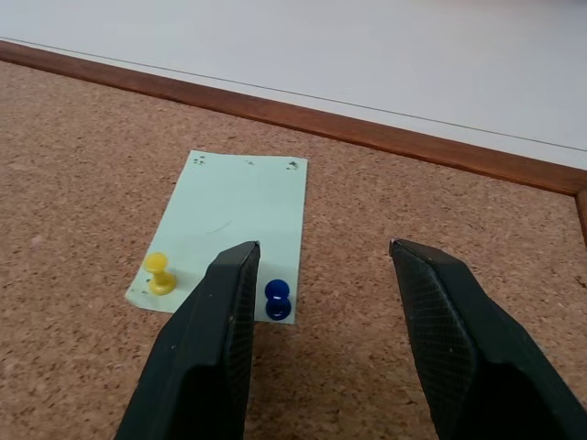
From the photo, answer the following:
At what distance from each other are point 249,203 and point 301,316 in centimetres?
5.1

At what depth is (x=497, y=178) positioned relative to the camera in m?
0.16

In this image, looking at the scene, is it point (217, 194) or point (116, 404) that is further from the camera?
point (217, 194)

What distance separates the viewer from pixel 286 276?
0.387ft

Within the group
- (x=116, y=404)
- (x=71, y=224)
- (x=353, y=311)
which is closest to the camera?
(x=116, y=404)

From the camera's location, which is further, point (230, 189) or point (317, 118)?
point (317, 118)

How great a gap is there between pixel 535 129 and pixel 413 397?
7.26 inches

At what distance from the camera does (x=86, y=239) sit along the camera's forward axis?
126mm

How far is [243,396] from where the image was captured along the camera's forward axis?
0.258 feet

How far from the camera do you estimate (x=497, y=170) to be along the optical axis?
0.525 feet

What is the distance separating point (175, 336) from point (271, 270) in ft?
0.17

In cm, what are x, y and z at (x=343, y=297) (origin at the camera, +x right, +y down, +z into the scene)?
(1.7, 2.5, 11.3)

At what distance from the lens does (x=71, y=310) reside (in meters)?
0.11

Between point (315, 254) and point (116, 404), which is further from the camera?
point (315, 254)

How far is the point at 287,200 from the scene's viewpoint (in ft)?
0.47

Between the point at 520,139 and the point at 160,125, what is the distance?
0.632ft

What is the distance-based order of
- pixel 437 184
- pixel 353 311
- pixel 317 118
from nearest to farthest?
pixel 353 311, pixel 437 184, pixel 317 118

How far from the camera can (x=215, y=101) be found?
0.19 m

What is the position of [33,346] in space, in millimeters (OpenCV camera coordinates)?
(-71, 35, 99)

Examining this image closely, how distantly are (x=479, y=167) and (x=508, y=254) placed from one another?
0.161ft

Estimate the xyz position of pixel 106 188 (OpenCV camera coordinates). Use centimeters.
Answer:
(-7.3, -1.2, 14.4)

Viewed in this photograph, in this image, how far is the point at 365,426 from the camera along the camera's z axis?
88 mm
